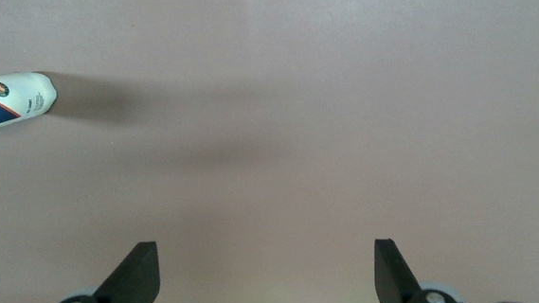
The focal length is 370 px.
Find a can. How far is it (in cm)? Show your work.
Location: (18, 97)
Endpoints: (16, 73), (22, 120)
Apparent size = √((22 − 16)² + (120 − 73)²) = 47 px
Physical size ≈ 7.2 cm
Distance = focal length × physical size ÷ apparent size = 370 × 7.2 ÷ 47 = 56.7 cm
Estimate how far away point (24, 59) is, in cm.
60.0
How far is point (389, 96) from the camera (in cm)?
61.0
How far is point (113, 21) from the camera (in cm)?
58.6
